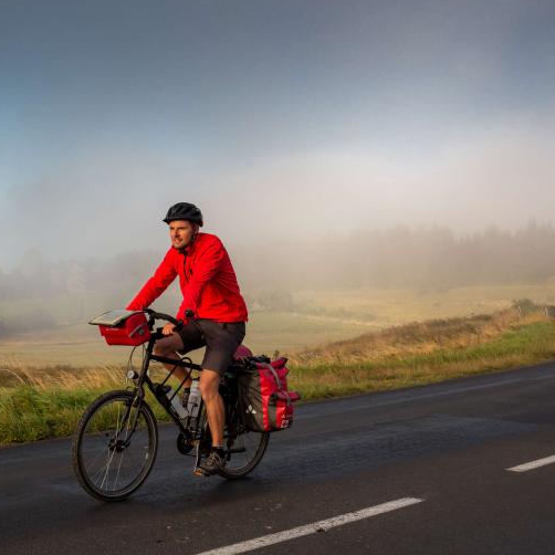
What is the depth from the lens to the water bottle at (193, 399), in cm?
652.0
